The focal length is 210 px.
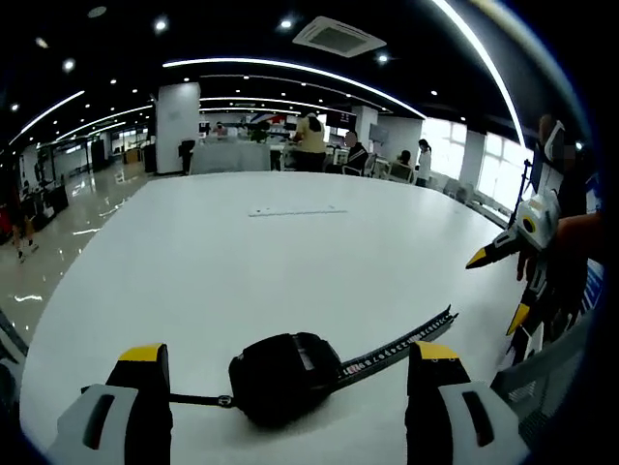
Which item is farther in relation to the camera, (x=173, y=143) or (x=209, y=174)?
(x=173, y=143)

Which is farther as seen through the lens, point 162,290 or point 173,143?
point 173,143

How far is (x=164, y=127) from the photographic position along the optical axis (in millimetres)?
3468

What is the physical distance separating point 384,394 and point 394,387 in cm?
1.4

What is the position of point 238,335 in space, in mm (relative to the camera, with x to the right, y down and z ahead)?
(-70, 104, 214)

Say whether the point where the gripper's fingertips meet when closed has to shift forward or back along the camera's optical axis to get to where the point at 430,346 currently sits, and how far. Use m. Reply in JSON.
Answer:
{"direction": "back", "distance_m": 0.029}

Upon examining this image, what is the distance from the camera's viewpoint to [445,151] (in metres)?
4.33

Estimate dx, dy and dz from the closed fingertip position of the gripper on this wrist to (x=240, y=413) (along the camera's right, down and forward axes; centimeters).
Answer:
(-5.7, 9.5, 2.0)

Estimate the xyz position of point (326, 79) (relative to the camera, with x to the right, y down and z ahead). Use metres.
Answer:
(0.694, -4.120, 3.858)

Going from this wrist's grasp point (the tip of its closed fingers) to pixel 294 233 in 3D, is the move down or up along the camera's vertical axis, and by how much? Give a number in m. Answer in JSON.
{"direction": "up", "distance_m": 0.082}

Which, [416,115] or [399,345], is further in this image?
[416,115]

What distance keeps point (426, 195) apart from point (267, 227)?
0.98 m

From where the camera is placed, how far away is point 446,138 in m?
4.17

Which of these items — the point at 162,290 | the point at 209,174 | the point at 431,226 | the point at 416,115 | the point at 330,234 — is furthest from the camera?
the point at 416,115

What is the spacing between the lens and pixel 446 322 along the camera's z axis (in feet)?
0.77

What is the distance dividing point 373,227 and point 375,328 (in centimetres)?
32.3

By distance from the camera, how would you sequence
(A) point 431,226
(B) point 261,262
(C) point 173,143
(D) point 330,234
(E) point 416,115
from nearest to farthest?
(B) point 261,262
(D) point 330,234
(A) point 431,226
(C) point 173,143
(E) point 416,115

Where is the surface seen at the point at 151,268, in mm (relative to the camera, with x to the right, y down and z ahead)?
(-257, 41, 290)

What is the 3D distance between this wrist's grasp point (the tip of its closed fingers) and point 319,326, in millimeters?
129

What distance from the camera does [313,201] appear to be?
2.076ft

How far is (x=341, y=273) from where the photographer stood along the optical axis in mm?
330

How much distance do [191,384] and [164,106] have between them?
18.092 feet

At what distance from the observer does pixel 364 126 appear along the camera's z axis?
5.67 m

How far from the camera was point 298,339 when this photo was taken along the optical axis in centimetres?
13.1

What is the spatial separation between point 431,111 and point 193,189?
6787 millimetres

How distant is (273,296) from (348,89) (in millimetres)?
6009

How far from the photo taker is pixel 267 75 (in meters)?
3.52
